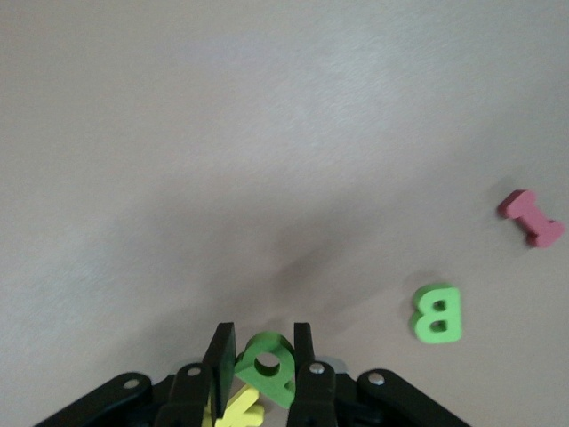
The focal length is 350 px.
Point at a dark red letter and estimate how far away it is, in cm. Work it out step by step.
Position in the image: (531, 218)
Edge pixels: (508, 195), (554, 241)
Size in pixels = sqrt((554 - 508)^2 + (241 - 195)^2) = 65 px
True size: about 3.3 cm
Depth = focal length * true size / size in pixels = 350 * 3.3 / 65 = 17.8 cm
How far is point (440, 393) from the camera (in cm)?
19.9
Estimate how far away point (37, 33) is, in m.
0.170
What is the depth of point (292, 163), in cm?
18.0
